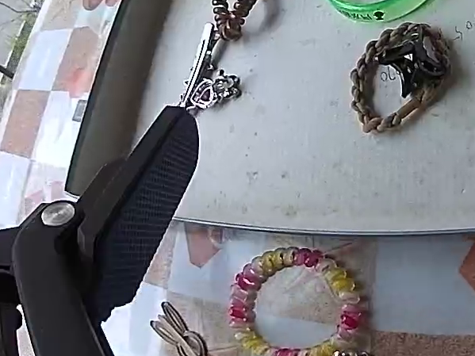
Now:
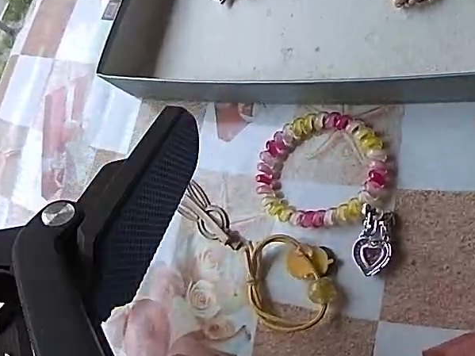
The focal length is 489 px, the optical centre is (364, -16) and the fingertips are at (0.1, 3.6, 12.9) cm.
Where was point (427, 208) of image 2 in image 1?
[404, 351]
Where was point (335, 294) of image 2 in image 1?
out of view
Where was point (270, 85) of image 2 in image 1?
[236, 218]
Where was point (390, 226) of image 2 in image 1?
out of view
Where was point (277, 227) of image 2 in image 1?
out of view
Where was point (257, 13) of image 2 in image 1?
[220, 129]
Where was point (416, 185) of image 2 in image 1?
[392, 327]
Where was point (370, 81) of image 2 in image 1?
[338, 222]
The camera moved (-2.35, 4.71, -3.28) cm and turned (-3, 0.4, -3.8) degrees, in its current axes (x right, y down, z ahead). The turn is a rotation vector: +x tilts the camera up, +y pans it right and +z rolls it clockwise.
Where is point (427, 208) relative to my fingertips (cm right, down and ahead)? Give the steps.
Same point in image 1: (404, 351)
Lens distortion: too large to triangulate
Estimated depth ≈ 20.9 cm
Right of the camera ≈ 2.9 cm
Down from the camera ≈ 10.4 cm
Offset = (right, down, depth) − fingertips = (2.9, 10.4, 20.9) − (0.1, 3.6, 12.9) = (2.8, 6.8, 8.0) cm
Between the fingers? no
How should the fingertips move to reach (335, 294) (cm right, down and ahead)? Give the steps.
Same point in image 1: out of view, so can't triangulate
Estimated depth ≈ 19.6 cm
Right of the camera ≈ -1.4 cm
Down from the camera ≈ 14.6 cm
Offset = (right, down, depth) − fingertips = (-1.4, 14.6, 19.6) − (0.1, 3.6, 12.9) = (-1.5, 11.0, 6.7) cm
Between the fingers? no
